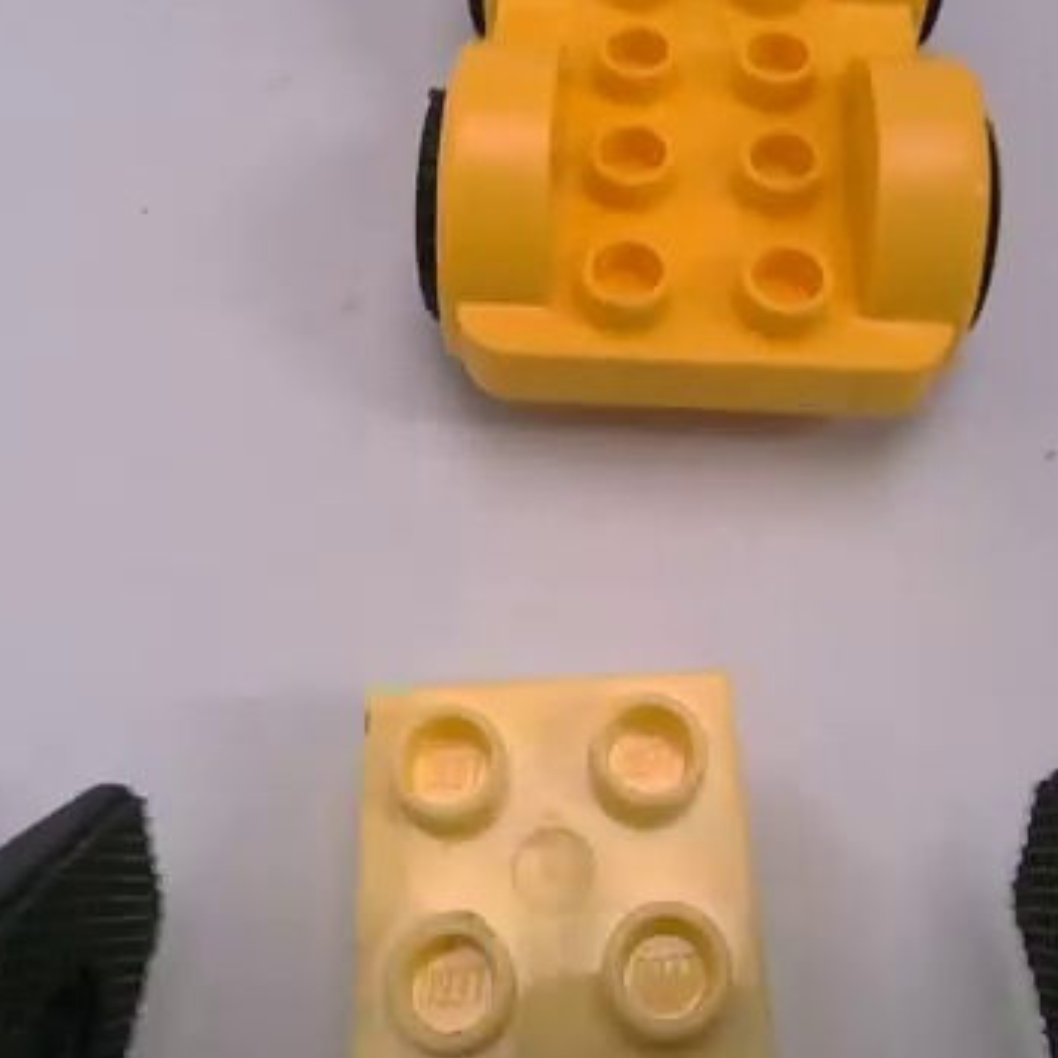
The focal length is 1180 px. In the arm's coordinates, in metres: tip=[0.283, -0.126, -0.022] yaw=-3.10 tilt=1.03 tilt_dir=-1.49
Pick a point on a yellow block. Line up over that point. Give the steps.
Yellow block: pixel (562, 966)
Spot straight below the gripper: (589, 845)
Gap right in the picture ≈ -0.002 m
Gap up in the picture ≈ -0.009 m
Picture right, in the arm's axes = (cos(yaw), sin(yaw)) = (cos(-3.10), sin(-3.10)) = (-0.999, -0.042)
Picture up, in the arm's axes = (-sin(yaw), cos(yaw)) = (0.042, -0.999)
Move = gap right × picture right + gap up × picture up = -0.002 × (-0.999, -0.042) + (-0.009) × (0.042, -0.999) = (0.002, 0.009) m
New position = tip + move = (0.283, -0.126) + (0.002, 0.009) = (0.285, -0.117) m
Length of the move = √(0.002² + 0.009²) = 0.009 m
Lined up already (within 0.02 m)? 0.009 < 0.02, so yes
